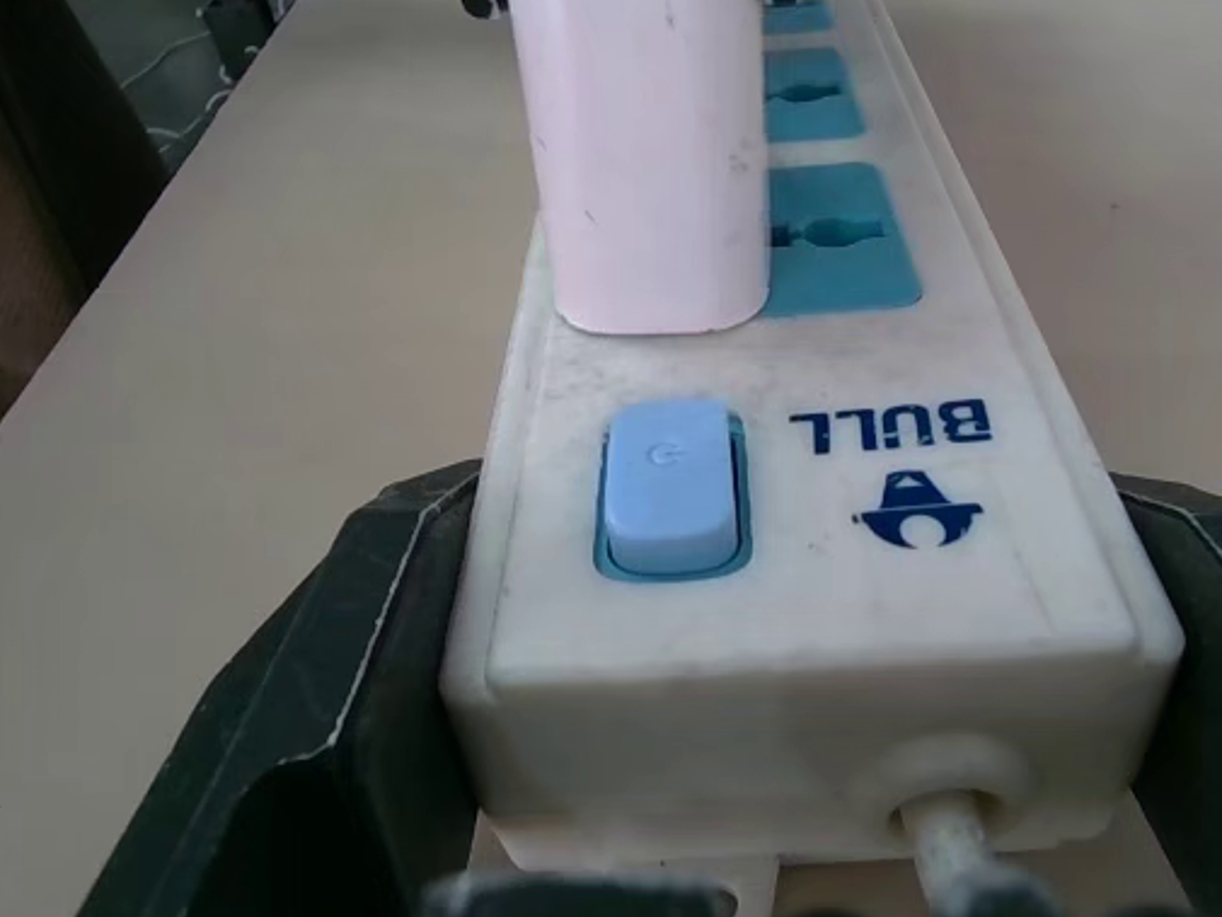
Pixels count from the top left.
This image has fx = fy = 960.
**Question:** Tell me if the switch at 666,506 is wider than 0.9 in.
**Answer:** no

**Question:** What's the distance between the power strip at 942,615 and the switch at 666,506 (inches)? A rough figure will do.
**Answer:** approx. 1 in

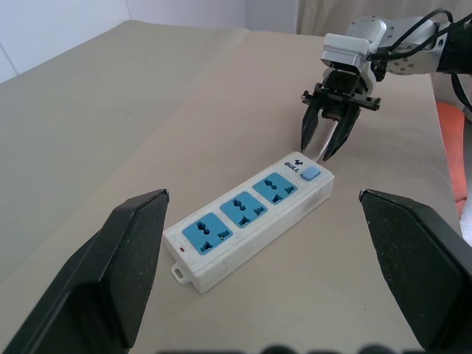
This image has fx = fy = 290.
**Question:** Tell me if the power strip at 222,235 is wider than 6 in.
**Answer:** no

